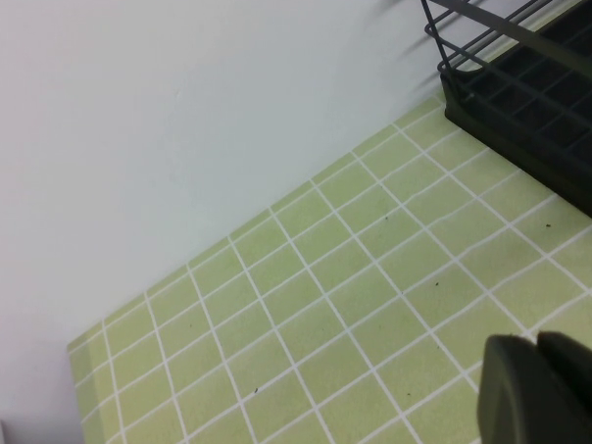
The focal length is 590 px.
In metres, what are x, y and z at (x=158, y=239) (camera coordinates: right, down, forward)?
(-0.126, 0.016, 0.542)

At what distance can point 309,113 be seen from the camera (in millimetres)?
529

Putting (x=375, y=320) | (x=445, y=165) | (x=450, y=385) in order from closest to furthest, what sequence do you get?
(x=450, y=385) < (x=375, y=320) < (x=445, y=165)

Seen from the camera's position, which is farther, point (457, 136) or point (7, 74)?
point (457, 136)

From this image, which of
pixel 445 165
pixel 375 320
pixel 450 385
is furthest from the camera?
pixel 445 165

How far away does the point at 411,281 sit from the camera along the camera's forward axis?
1.463ft

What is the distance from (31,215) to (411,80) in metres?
0.35

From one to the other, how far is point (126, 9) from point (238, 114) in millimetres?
124

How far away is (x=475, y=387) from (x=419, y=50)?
1.015 feet

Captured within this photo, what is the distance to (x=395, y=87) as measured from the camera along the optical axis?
55.4 centimetres

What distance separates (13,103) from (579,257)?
0.40 m

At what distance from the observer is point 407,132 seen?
0.56 metres

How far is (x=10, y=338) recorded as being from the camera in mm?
539

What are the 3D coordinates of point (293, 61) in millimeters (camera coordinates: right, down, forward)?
(-2, -133, 492)

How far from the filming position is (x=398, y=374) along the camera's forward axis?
1.315ft

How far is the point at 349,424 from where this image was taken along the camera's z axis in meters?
0.39

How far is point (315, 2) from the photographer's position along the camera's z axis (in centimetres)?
46.9

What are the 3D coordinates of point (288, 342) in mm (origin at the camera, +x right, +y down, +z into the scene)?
(-6, 94, 458)

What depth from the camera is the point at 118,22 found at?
41.4 cm

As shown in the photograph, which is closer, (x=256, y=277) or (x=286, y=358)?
(x=286, y=358)

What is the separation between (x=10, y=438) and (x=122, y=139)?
0.36 metres

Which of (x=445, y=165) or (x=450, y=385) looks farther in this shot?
(x=445, y=165)

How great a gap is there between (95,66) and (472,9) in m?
0.27
